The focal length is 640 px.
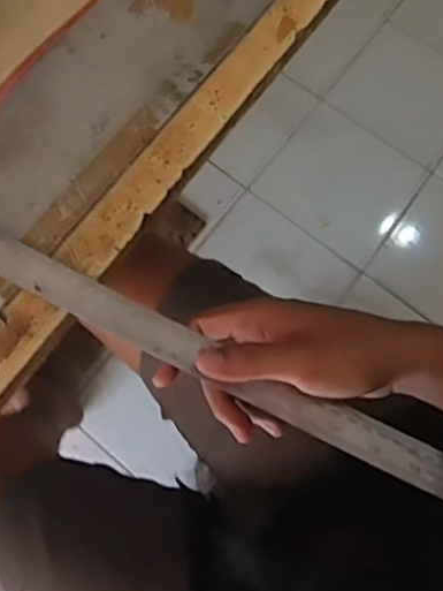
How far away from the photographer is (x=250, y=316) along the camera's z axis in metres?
0.431

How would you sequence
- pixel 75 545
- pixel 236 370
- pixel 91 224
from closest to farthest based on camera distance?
pixel 236 370
pixel 91 224
pixel 75 545

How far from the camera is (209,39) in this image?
1.574ft

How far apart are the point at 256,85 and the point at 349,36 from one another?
1.122 metres

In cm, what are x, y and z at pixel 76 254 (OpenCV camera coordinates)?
(-9.8, -2.8, 43.1)

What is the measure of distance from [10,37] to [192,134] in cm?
15.8

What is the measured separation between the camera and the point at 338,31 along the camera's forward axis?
145.9cm

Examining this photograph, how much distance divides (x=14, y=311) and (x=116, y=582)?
309 mm

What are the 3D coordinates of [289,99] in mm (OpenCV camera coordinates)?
(158, -455, 1460)

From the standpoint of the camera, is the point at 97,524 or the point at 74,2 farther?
the point at 97,524

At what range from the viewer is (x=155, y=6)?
0.482 meters

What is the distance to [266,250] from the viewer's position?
1.420m

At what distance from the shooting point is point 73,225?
1.426 feet

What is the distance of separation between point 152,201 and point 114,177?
3.2cm

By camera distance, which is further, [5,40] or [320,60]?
[320,60]

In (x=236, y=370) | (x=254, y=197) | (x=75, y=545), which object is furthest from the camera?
(x=254, y=197)

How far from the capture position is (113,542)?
0.645m

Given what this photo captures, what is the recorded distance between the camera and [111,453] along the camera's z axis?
126.4cm

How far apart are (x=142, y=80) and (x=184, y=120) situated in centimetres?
4.6

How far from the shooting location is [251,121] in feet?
4.665

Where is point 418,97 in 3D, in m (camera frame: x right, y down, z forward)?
(0.475, -0.480, 1.540)

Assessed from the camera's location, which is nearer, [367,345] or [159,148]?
[367,345]

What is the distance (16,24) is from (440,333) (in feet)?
1.223
